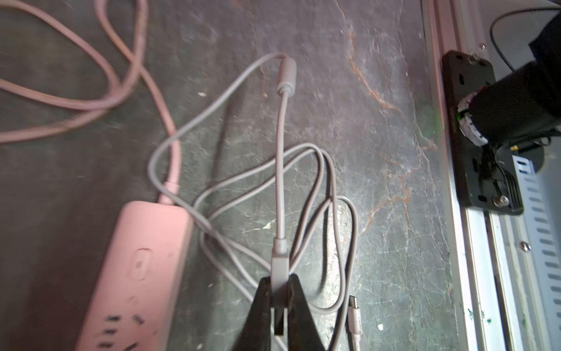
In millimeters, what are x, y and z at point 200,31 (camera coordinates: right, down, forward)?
(-87, -150, 221)

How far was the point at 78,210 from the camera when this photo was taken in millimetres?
157

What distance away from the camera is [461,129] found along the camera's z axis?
22.9 centimetres

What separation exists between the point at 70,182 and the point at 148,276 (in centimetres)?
10.7

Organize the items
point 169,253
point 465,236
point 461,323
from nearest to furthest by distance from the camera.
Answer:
point 169,253 < point 461,323 < point 465,236

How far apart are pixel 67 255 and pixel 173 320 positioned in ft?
0.302

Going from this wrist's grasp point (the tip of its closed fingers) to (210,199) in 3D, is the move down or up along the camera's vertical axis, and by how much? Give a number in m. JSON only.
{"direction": "up", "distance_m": 0.029}

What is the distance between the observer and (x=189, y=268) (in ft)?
0.519

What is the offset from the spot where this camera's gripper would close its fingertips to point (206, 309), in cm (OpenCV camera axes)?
(-5.6, 4.7, 5.7)

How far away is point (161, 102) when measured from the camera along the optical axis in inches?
7.30

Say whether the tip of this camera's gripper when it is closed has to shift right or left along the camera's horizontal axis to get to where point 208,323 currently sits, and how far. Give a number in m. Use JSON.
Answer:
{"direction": "left", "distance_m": 0.053}

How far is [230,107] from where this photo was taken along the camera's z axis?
0.202m

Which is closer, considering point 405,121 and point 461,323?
point 461,323

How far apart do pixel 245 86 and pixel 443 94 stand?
0.832 feet

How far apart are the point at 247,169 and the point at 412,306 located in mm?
191

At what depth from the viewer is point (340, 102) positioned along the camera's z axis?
0.741 ft

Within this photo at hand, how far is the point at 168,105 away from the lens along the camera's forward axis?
192 mm

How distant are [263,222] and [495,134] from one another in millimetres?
252

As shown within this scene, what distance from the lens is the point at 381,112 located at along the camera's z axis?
0.760 ft

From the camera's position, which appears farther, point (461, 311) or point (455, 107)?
point (455, 107)

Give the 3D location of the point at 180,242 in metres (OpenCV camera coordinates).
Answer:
(-0.068, 0.045, 0.138)

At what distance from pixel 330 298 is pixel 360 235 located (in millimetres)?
59

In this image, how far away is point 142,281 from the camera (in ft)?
0.419

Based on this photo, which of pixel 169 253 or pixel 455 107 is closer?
pixel 169 253

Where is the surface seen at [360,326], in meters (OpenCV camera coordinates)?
(0.067, 0.116, 0.160)

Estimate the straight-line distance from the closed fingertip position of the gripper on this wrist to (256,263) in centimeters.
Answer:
7.7

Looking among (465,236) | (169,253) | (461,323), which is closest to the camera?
(169,253)
